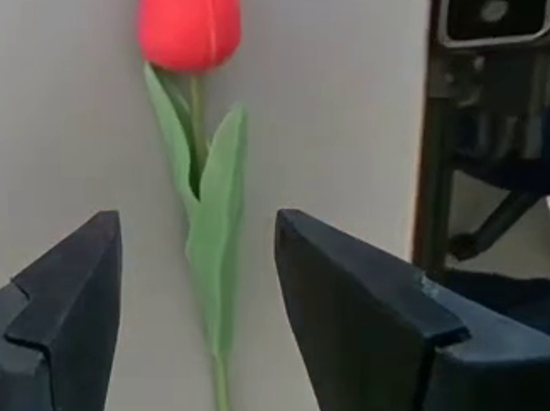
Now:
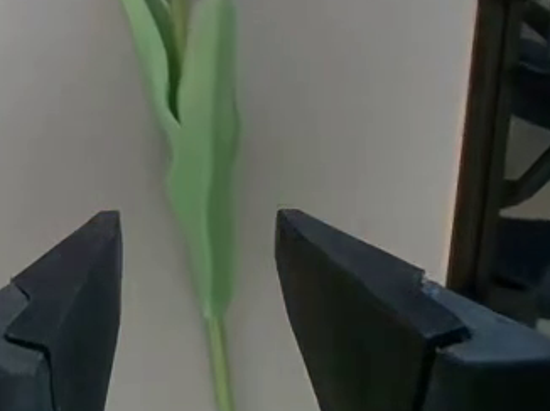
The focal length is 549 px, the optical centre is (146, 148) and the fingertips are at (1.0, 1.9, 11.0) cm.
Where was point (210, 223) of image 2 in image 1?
[218, 277]
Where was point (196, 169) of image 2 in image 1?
[208, 236]
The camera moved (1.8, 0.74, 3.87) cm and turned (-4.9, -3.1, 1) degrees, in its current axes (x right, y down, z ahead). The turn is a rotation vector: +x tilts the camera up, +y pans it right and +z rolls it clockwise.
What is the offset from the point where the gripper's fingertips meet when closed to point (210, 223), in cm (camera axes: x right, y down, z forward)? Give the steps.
Match in image 1: (218, 277)
Lens distortion: small
Without the rotation = (218, 277) rotated by (4.9, 3.1, -1) degrees = (249, 228)
Shift in x = 249 - 210 = 39 px
Pixels from centre = 249 - 146 = 103 px
Depth = (focal length · move right - pixels from centre · move ahead) / shift = (549 · 1.8 - 103 · 3.87) / 39 = (988.2 - 398.61) / 39 = 589.59 / 39 = 15.1 cm
Right of the camera = (x - centre x) · depth / focal length = (210 - 146) · 15.1 / 549 = 1.8 cm
Down from the camera = (y - centre y) · depth / focal length = (223 - 148) · 15.1 / 549 = 2.1 cm
From the fingertips = (right, down, depth) - fingertips = (1.8, 2.1, 15.1) - (1.0, 1.9, 11.0) = (0.8, 0.2, 4.1) cm
If I closed now, would that point be between the fingertips? no
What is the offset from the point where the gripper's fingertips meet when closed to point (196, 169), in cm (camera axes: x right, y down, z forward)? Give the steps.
Match in image 1: (208, 236)
Lens distortion: small
Without the rotation = (208, 236) rotated by (4.9, 3.1, -1) degrees = (239, 188)
Shift in x = 239 - 196 = 43 px
Pixels from centre = 239 - 146 = 93 px
Depth = (focal length · move right - pixels from centre · move ahead) / shift = (549 · 1.8 - 93 · 3.87) / 43 = (988.2 - 359.91) / 43 = 628.29 / 43 = 14.6 cm
Right of the camera = (x - centre x) · depth / focal length = (196 - 146) · 14.6 / 549 = 1.3 cm
Down from the camera = (y - centre y) · depth / focal length = (169 - 148) · 14.6 / 549 = 0.6 cm
From the fingertips = (right, down, depth) - fingertips = (1.3, 0.6, 14.6) - (1.0, 1.9, 11.0) = (0.3, -1.3, 3.6) cm
If I closed now, would that point be between the fingertips? no
